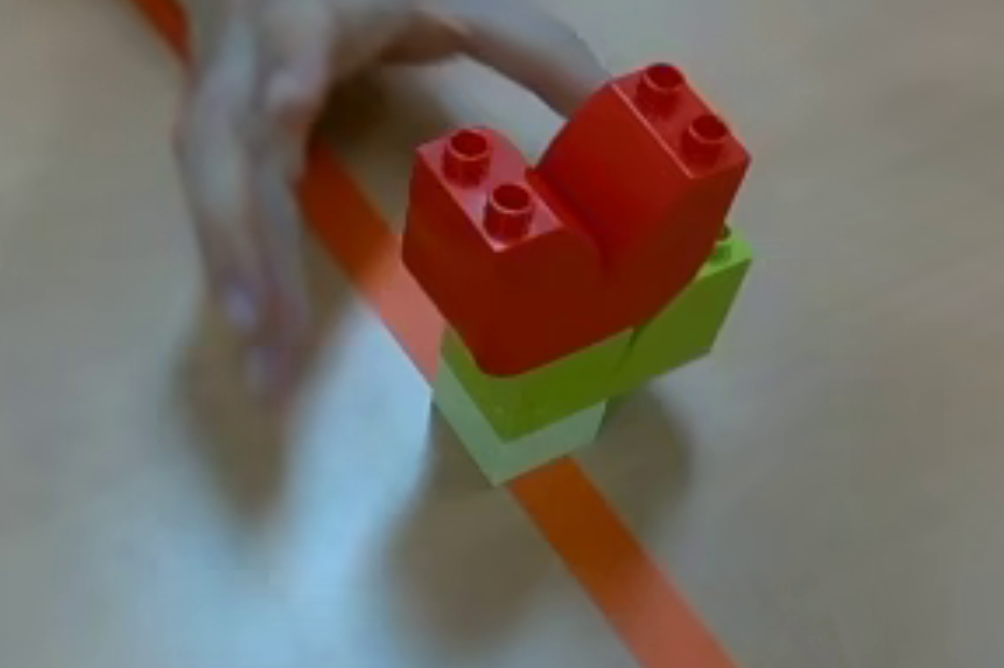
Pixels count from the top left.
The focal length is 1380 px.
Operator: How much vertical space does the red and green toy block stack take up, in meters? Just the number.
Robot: 0.098
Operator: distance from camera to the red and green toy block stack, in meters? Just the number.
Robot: 0.286
